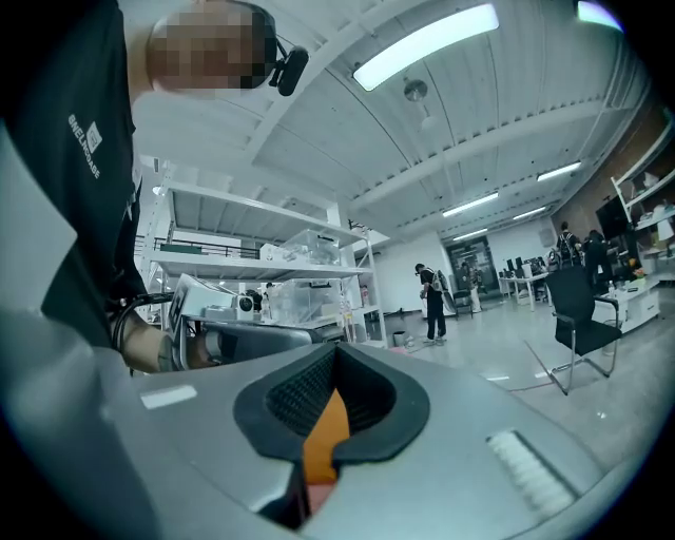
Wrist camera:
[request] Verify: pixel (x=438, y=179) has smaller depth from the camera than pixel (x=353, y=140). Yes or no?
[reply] no
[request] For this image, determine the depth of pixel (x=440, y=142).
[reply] 163cm
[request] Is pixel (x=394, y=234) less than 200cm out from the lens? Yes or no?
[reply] no
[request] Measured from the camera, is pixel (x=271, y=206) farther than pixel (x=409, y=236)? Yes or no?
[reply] no
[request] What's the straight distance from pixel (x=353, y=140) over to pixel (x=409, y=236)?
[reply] 350cm
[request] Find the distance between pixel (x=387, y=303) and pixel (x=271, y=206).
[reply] 454cm
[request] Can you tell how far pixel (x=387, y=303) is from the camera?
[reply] 478cm
